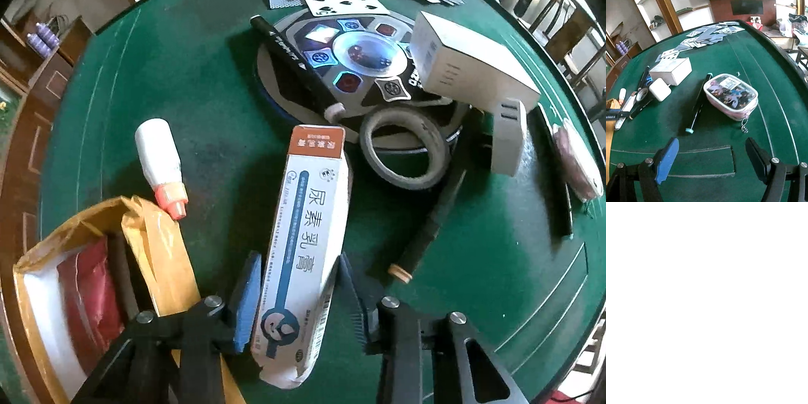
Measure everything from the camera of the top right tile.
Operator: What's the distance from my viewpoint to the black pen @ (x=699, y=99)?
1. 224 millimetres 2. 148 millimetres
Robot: 1.
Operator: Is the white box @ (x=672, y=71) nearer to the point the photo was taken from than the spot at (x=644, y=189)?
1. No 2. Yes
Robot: 1.
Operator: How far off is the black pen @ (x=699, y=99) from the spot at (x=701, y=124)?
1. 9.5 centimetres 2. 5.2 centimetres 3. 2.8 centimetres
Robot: 2.
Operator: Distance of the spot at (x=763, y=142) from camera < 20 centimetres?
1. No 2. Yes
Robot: 2.
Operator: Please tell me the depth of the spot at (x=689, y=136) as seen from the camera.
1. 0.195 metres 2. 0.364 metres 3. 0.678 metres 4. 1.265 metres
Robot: 1.
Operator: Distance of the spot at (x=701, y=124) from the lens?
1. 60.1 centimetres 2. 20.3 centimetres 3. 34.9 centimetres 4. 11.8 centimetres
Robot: 2.
